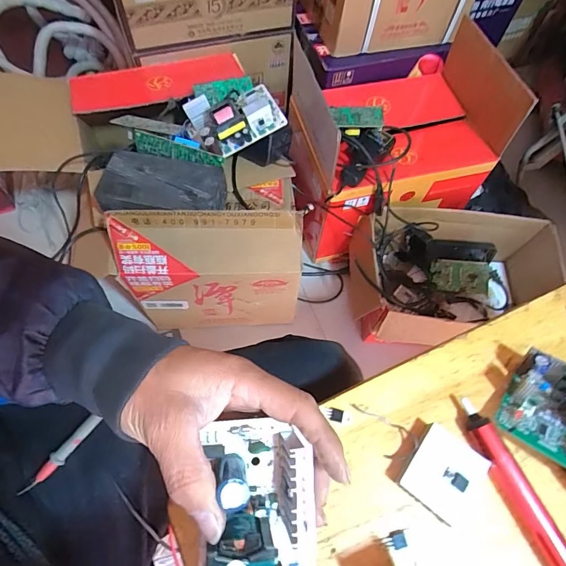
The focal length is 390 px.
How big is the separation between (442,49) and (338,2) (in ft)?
0.924

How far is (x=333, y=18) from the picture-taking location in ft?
2.714

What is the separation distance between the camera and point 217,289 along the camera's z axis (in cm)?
72.2

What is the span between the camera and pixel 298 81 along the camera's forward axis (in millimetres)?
797

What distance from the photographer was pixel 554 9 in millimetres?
1222

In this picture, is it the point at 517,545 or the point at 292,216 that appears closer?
the point at 517,545

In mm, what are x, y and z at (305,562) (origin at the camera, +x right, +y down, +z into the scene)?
(14, 176, 247)

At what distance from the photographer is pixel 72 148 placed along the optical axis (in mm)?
750

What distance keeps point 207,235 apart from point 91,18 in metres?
0.826

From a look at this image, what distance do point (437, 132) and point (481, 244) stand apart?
0.276 m

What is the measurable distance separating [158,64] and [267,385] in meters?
0.920

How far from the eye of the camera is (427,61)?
0.913 metres

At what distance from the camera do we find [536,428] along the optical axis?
0.980 feet

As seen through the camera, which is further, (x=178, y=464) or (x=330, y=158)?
(x=330, y=158)

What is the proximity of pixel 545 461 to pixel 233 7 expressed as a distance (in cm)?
96.6

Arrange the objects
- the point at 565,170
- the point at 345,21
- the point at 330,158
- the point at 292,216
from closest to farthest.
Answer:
the point at 292,216 < the point at 330,158 < the point at 345,21 < the point at 565,170

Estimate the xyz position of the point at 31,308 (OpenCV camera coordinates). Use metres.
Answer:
(-0.150, 0.015, 0.234)

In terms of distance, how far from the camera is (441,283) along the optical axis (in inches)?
36.79

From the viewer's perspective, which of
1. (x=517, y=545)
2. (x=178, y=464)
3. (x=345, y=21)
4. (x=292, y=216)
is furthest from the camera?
(x=345, y=21)

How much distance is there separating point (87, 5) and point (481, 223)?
1119mm

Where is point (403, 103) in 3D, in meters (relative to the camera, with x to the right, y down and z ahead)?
(0.284, -0.424, 0.926)

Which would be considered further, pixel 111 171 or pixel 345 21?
pixel 345 21

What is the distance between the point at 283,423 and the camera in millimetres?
246
